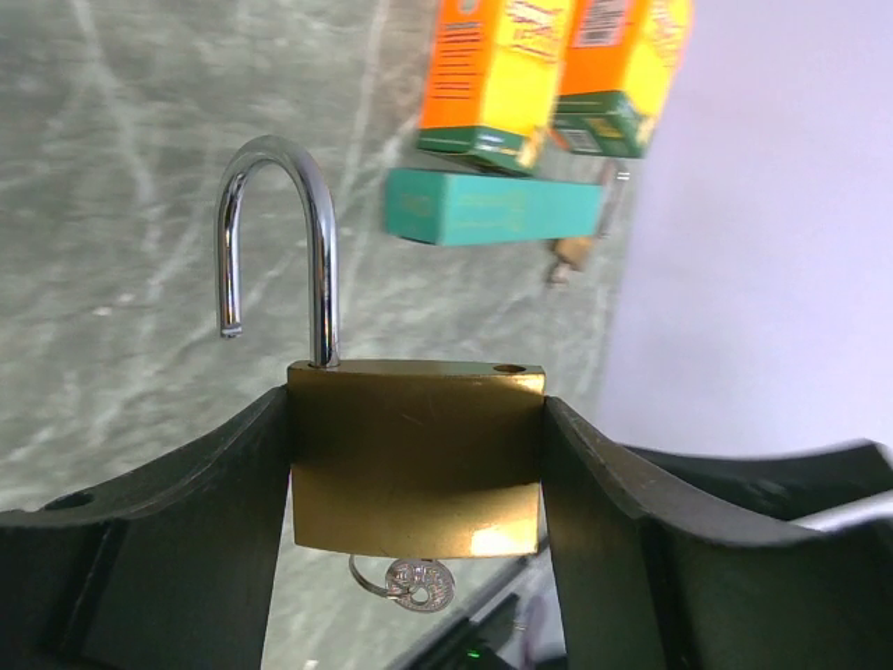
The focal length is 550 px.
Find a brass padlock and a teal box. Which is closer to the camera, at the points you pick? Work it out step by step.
Brass padlock: at (416, 461), depth ~ 13.8 cm
Teal box: at (436, 208), depth ~ 30.3 cm
Comparison: 13.8 < 30.3
Closer: brass padlock
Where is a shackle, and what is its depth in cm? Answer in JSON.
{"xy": [265, 150], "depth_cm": 14.2}
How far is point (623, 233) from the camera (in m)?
0.60
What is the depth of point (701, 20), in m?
0.56
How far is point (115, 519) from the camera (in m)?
0.06
